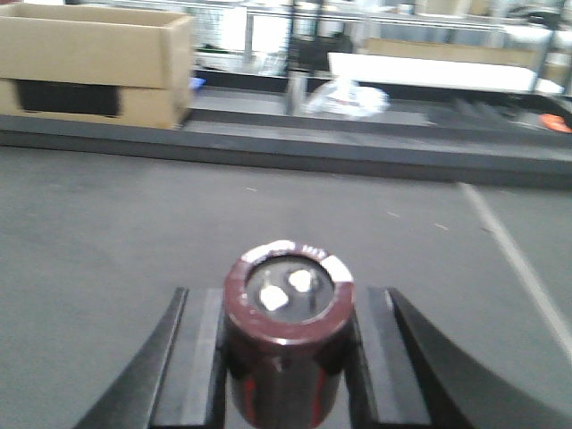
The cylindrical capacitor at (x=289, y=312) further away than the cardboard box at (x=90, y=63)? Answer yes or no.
No.
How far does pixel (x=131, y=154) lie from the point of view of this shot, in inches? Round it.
42 in.
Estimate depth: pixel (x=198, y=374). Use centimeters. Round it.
8 cm.
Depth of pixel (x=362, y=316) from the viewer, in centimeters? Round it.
10 cm.
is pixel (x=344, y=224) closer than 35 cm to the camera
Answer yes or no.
No.
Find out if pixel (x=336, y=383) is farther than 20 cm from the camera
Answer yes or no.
No.
